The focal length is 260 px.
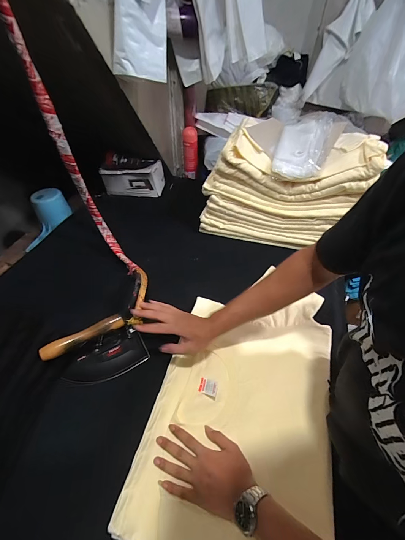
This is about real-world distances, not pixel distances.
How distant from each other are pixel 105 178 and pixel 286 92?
0.964 m

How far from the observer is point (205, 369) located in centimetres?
59.0

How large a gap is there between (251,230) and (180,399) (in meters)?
0.590

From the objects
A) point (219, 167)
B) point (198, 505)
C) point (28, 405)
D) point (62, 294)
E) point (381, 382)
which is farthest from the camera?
point (62, 294)

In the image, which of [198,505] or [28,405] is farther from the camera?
[28,405]

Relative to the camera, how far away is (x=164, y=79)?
71.0cm

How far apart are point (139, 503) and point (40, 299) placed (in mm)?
827

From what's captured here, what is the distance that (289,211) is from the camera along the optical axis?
2.742 feet

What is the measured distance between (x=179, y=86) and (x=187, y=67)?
5.9 cm

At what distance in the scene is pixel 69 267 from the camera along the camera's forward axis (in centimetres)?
100.1

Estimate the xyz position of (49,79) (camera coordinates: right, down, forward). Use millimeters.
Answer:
(-440, -546, 748)

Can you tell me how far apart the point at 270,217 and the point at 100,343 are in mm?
639

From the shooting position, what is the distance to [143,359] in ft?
2.025

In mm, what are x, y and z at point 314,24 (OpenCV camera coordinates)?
(480, -1057, 1130)

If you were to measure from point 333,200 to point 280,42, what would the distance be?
0.909m

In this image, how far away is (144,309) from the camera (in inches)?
22.15

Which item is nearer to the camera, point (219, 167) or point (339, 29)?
point (219, 167)

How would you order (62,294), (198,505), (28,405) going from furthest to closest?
(62,294), (28,405), (198,505)

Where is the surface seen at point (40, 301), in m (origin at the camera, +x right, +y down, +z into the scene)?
(-0.635, 0.122, 1.006)

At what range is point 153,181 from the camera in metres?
1.090

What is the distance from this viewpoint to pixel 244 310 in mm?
533

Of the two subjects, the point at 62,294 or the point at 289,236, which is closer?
the point at 289,236

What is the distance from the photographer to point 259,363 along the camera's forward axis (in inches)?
24.08
